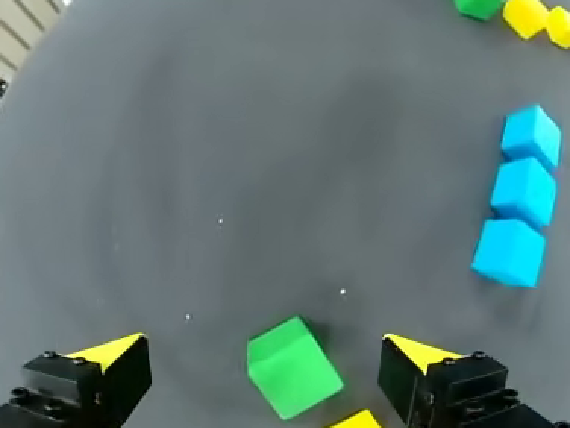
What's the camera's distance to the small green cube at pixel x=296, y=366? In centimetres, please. That's 11.5 cm.
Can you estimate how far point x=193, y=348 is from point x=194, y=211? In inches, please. 2.6 in
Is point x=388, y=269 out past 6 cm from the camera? Yep.
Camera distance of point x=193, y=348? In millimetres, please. It's 140 mm away.
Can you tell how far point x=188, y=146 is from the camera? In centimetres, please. Point x=188, y=146 sits about 14.5 cm away.
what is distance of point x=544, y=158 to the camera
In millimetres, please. Approximately 144 mm.
